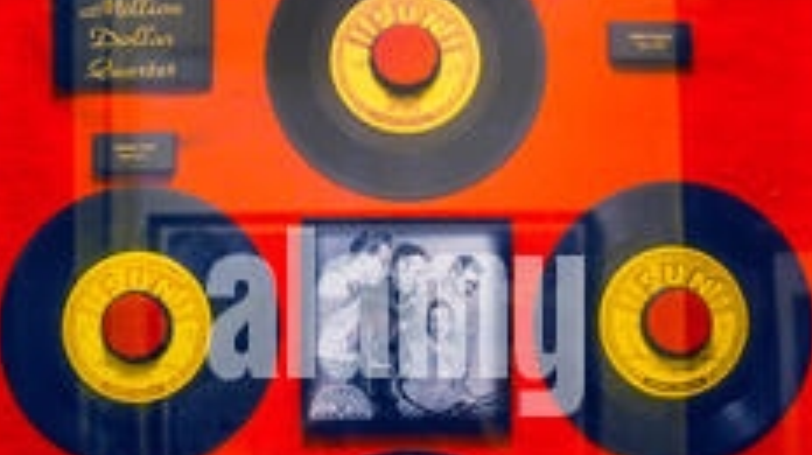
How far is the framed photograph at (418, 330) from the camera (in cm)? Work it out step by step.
Edge pixels: (404, 220), (404, 435)
True size ~ 16.0 cm
Size in the image = 435 - 220 = 215 px
Focal length ~ 910 px
Distance from the camera = focal length * true size / size in the image = 910 * 16.0 / 215 = 67.7 cm
